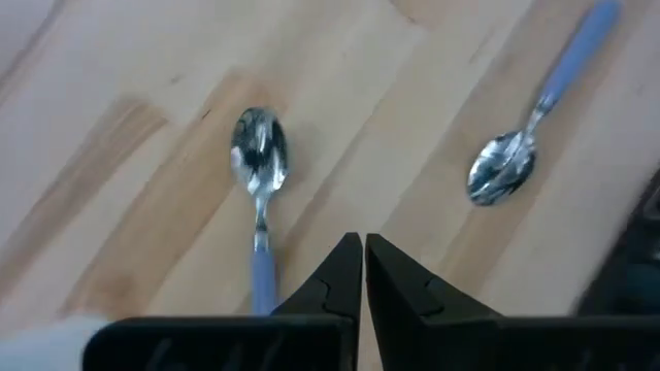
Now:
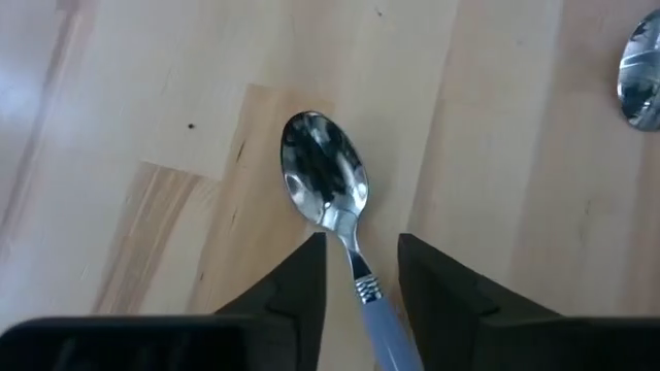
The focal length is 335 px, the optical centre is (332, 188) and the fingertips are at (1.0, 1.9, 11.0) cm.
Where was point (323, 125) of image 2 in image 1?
[270, 124]
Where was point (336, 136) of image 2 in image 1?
[276, 136]
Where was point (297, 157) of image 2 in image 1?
[243, 140]
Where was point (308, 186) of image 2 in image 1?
[244, 160]
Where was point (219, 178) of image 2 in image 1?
[183, 127]
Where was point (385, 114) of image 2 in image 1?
[321, 125]
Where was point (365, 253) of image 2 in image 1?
[268, 217]
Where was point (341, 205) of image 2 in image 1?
[263, 180]
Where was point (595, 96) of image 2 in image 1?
[456, 170]
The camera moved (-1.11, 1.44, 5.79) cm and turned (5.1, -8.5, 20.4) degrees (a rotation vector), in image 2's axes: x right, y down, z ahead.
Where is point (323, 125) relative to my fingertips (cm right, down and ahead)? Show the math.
In image 1: (270, 124)
Lens distortion: small
With the camera's turn undone = (270, 124) rotated by (-5.1, 8.5, -20.4) degrees = (307, 171)
Parallax in y = 171 - 125 = 46 px
Pixels from centre = 171 - 188 = -17 px
Depth = (focal length × move down - pixels from centre × move ahead) / parallax = (335 × 1.44 - (-17) × 5.79) / 46 = (482.4 - (-98.43)) / 46 = 580.83 / 46 = 12.6 cm
Right of the camera = (x - centre x) × depth / focal length = (323 - 332) × 12.6 / 335 = -0.3 cm
Down from the camera = (y - centre y) × depth / focal length = (125 - 188) × 12.6 / 335 = -2.4 cm
Offset = (right, down, depth) - fingertips = (-0.3, -2.4, 12.6) - (1.0, 1.9, 11.0) = (-1.3, -4.3, 1.6) cm
Between the fingers? no
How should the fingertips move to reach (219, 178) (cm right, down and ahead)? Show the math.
In image 1: (183, 127)
Lens distortion: small
With the camera's turn undone = (183, 127) rotated by (-5.1, 8.5, -20.4) degrees = (233, 203)
Parallax in y = 203 - 178 = 25 px
Pixels from centre = 203 - 188 = 15 px
Depth = (focal length × move down - pixels from centre × move ahead) / parallax = (335 × 1.44 - 15 × 5.79) / 25 = (482.4 - 86.85) / 25 = 395.55 / 25 = 15.8 cm
Right of the camera = (x - centre x) × depth / focal length = (219 - 332) × 15.8 / 335 = -5.3 cm
Down from the camera = (y - centre y) × depth / focal length = (178 - 188) × 15.8 / 335 = -0.5 cm
Offset = (right, down, depth) - fingertips = (-5.3, -0.5, 15.8) - (1.0, 1.9, 11.0) = (-6.3, -2.4, 4.8) cm
Between the fingers? no
